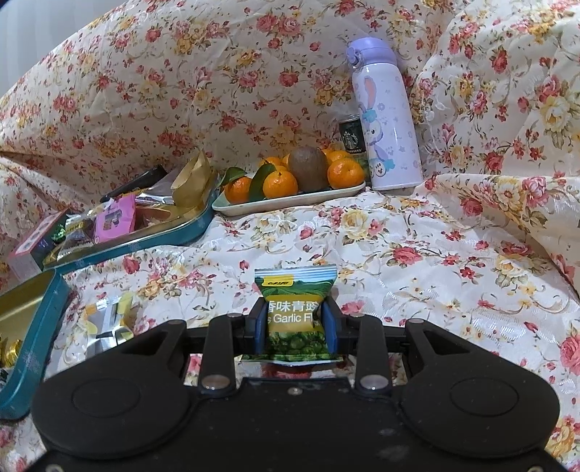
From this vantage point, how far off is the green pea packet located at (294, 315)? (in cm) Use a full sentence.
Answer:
Along the camera's viewing axis, the green pea packet located at (294, 315) is 12.7 cm out.
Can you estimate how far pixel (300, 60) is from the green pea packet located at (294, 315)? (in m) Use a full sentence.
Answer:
Taking depth into account, the green pea packet located at (294, 315) and pixel (300, 60) are 0.336 m apart.
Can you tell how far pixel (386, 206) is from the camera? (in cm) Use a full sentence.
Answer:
Looking through the camera, pixel (386, 206) is about 25.9 cm away.
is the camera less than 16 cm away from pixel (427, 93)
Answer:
No
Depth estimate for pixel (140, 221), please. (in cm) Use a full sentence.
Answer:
Pixel (140, 221) is at a depth of 30.5 cm.
